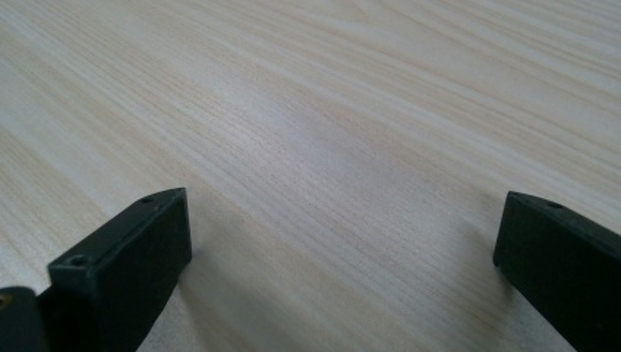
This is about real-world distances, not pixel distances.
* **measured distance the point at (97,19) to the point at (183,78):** 2.4 in.
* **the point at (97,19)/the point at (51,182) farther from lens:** The point at (97,19).
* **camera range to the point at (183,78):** 5.2 in.
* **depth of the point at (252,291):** 3.7 in.
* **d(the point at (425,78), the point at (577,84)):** 2.5 in.
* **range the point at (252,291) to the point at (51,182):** 3.2 in.
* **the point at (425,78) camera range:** 5.2 in.
